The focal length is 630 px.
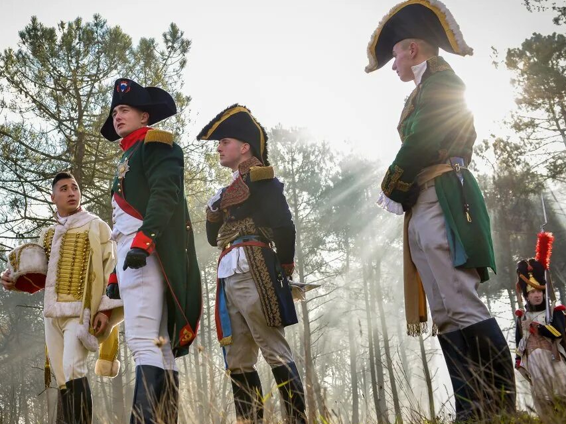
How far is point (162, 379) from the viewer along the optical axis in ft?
11.7

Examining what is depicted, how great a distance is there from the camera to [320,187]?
2323cm

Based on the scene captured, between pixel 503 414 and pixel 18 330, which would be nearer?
pixel 503 414

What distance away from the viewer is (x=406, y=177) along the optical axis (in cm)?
340

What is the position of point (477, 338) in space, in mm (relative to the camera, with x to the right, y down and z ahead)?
(937, 611, 3120)

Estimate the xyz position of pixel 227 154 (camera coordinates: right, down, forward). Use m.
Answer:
(-0.43, -0.44, 4.82)

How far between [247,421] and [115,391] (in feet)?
36.4

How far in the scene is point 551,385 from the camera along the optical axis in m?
2.16

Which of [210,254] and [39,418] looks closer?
[39,418]

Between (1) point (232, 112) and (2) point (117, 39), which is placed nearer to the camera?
(1) point (232, 112)

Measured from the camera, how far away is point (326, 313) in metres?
29.0

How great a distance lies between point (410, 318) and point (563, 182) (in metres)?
15.6

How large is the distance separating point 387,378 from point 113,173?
24285 mm

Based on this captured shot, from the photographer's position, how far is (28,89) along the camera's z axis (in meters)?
11.5

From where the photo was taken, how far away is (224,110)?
4882 mm

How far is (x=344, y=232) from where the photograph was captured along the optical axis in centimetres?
2407

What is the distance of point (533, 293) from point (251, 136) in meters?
4.01

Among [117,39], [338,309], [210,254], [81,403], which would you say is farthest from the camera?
[338,309]

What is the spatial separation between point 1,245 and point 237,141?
24.3ft

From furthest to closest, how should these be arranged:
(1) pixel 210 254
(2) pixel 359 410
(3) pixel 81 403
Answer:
(2) pixel 359 410, (1) pixel 210 254, (3) pixel 81 403

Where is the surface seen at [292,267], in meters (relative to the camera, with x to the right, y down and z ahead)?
(0.06, 0.40, 4.56)

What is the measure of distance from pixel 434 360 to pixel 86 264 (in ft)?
91.0

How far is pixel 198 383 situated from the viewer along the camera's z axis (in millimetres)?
3210
